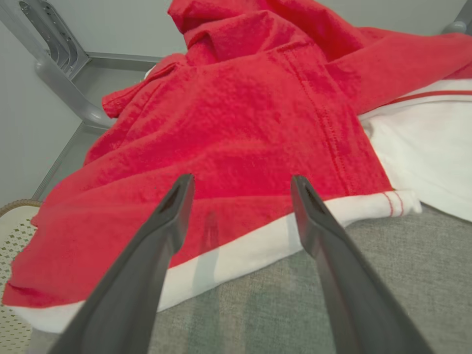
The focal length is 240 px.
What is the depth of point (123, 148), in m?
0.20
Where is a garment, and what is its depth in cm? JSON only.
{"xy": [238, 114], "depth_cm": 17.3}
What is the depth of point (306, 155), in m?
0.16
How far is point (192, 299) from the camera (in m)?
0.15
